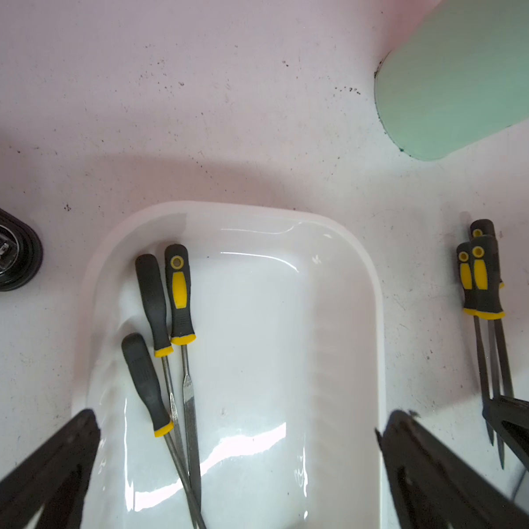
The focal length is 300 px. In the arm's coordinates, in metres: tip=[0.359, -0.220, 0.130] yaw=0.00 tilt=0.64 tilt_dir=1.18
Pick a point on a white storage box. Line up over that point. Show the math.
White storage box: pixel (376, 321)
Where the gripper would land: (194, 357)
Offset right in the image ≈ 0.102 m
Offset up in the image ≈ 0.025 m
Image right, in the arm's axes = (cos(yaw), sin(yaw)) = (cos(0.00), sin(0.00)) = (1.000, 0.000)
Image up, in the arm's axes = (-sin(yaw), cos(yaw)) = (0.000, 1.000)
Move = offset right * image right + offset up * image up = 0.102 * (1.000, 0.000) + 0.025 * (0.000, 1.000) = (0.102, 0.025) m
Target = tip + move = (0.359, -0.220) + (0.102, 0.025) = (0.461, -0.195) m
Distance to move = sqrt(0.102^2 + 0.025^2) = 0.105 m
Lined up already (within 0.02 m)? 0.105 >= 0.02, so no
